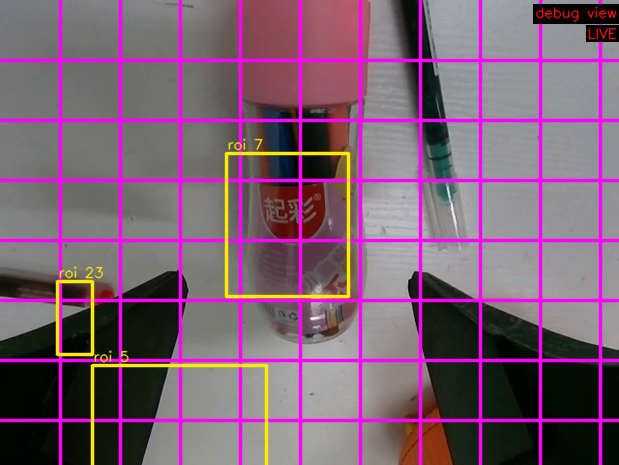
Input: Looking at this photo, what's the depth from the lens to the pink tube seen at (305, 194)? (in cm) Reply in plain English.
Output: About 12.5 cm.
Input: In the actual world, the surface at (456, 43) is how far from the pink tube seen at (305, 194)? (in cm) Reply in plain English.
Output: Approximately 8.5 cm.
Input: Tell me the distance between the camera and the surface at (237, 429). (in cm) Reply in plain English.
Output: Estimated at 25.3 cm.
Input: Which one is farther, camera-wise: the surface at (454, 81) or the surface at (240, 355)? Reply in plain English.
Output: The surface at (240, 355) is the farther one.
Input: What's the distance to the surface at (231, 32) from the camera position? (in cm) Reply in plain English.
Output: 13.4 cm, roughly.
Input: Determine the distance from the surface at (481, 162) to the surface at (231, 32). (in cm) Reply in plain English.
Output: My estimate is 11.8 cm.
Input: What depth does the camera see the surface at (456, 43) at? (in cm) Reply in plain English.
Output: Its depth is about 14.3 cm.
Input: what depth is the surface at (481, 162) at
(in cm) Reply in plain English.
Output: Roughly 17.0 cm.
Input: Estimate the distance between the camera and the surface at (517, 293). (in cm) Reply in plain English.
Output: Maybe 21.4 cm.
